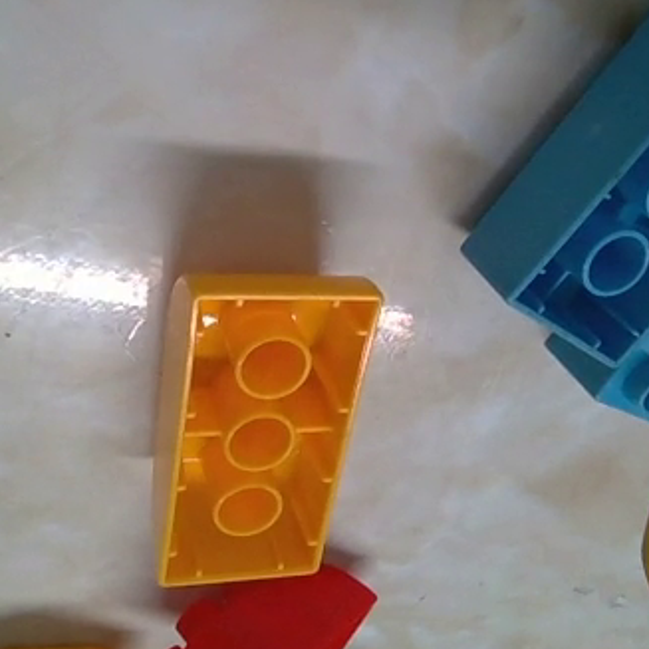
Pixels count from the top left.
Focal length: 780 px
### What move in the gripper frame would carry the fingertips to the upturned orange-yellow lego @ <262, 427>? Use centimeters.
0.1 centimeters to the right, then 2.1 centimeters down, then 3.9 centimeters forward

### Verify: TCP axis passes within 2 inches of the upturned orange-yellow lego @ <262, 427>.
yes

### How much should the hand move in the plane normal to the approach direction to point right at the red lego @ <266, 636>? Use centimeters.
0.2 centimeters to the right, then 7.5 centimeters down

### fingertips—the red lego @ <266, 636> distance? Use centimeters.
~8.4 centimeters

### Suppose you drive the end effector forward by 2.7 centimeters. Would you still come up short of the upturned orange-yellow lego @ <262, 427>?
yes

